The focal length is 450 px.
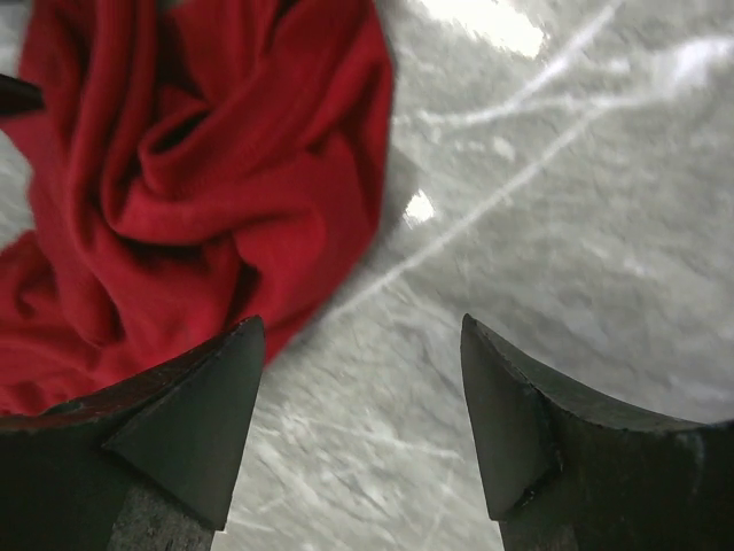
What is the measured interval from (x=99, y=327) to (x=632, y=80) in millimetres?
257

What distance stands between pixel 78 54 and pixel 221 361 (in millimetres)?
180

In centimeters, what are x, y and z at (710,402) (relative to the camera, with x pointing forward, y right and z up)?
(14.9, 11.2, -4.3)

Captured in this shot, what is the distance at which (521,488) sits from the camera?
3.40 inches

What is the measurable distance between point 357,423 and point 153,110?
0.548ft

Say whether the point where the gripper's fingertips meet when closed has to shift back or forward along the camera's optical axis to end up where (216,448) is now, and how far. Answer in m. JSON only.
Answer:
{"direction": "back", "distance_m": 0.042}

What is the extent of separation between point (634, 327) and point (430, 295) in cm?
7.4

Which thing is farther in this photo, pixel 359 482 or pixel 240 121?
pixel 359 482

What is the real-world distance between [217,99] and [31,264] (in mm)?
177

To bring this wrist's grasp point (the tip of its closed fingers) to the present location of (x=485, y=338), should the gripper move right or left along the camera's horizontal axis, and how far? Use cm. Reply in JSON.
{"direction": "right", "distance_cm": 3.5}

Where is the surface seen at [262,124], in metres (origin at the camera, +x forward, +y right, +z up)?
(0.158, -0.040, 0.052)

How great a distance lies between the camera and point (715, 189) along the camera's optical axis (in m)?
0.131

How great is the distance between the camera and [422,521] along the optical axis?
225 millimetres

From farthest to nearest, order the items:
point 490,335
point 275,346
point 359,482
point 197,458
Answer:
1. point 359,482
2. point 275,346
3. point 490,335
4. point 197,458

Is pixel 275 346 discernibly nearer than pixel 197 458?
No

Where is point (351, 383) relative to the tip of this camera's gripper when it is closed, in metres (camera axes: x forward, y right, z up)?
(0.070, -0.007, -0.035)

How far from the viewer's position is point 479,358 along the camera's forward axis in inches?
4.75

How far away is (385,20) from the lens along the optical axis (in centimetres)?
16.0

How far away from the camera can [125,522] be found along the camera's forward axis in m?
0.072

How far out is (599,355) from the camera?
161mm

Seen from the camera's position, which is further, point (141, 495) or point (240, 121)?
point (240, 121)

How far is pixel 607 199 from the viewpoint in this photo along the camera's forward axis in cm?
14.5

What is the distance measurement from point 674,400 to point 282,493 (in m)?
0.216

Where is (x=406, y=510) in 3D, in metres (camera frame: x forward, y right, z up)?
(0.227, 0.015, -0.120)

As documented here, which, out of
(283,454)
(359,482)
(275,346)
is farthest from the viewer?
(283,454)

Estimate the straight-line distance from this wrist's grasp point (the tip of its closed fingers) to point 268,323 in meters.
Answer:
0.055

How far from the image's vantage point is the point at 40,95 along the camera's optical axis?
221mm
